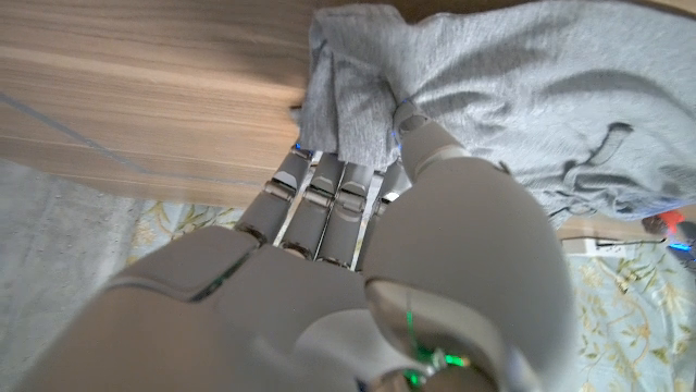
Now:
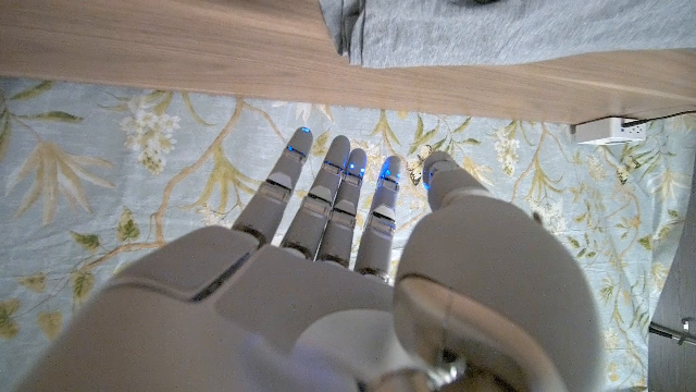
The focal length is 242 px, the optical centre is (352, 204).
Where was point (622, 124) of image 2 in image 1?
[597, 244]
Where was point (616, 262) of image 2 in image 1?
[625, 369]
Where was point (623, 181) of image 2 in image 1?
[624, 290]
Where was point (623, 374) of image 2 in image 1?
out of view
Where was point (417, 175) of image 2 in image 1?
hidden
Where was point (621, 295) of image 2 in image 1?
out of view
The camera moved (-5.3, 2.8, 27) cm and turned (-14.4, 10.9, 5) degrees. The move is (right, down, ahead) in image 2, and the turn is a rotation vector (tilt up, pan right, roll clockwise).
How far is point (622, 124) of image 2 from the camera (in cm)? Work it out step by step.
In image 1: (597, 244)
Lens distortion: small
Without the rotation = (597, 244) rotated by (14.4, -10.9, -5) degrees = (518, 165)
Disparity in x = 518 - 622 = -104 px
Pixels from centre = 518 - 352 = 166 px
Depth = (focal length * move right - pixels from centre * move ahead) / disparity = (242 * (-5.3) - 166 * 27) / (-104) = (-1282.6 - 4482) / (-104) = -5764.6 / (-104) = 55.4 cm
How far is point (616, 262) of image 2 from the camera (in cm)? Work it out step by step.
In image 1: (625, 369)
Lens distortion: small, but non-square pixels can throw off triangulation
Depth by eye ≈ 67.0 cm
